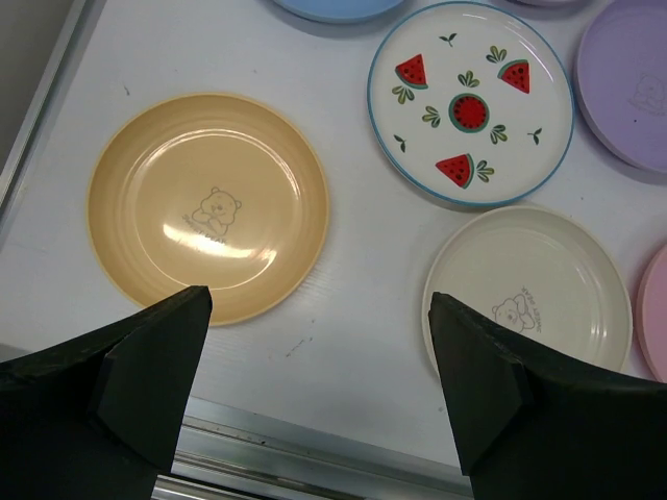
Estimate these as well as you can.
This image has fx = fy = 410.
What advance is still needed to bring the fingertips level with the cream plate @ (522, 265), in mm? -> About 157 mm
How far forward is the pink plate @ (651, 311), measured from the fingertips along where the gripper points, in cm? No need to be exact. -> About 13 cm
